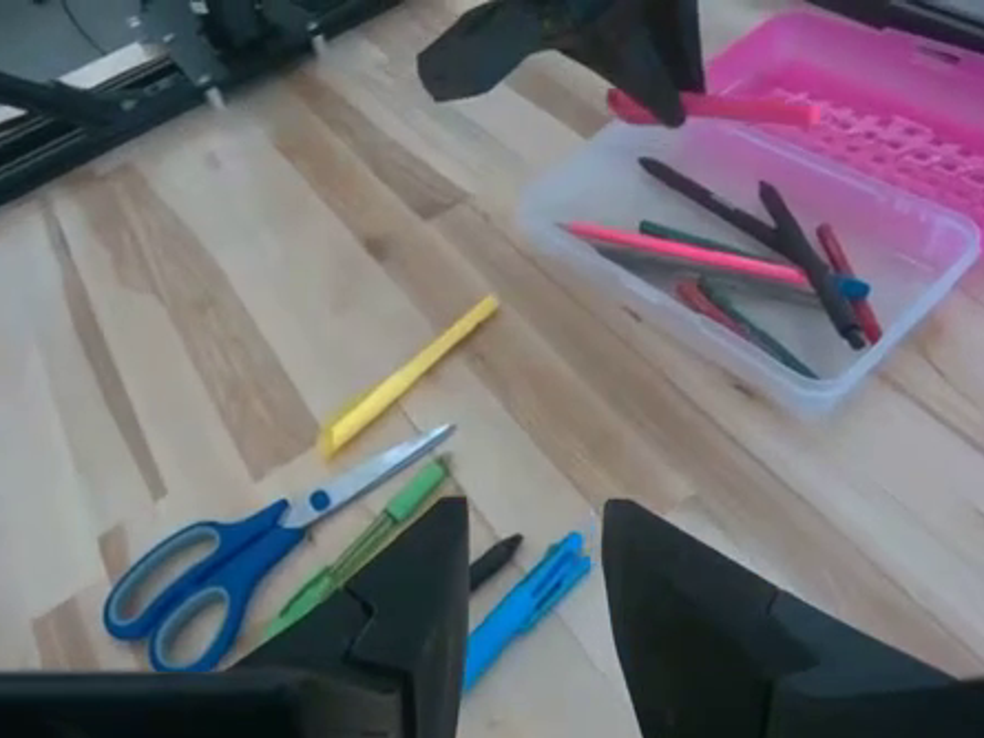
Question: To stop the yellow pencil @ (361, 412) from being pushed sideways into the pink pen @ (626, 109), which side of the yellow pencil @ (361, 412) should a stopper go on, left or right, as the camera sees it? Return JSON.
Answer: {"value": "right"}

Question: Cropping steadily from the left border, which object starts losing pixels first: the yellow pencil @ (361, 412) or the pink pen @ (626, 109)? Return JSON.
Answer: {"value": "the yellow pencil"}

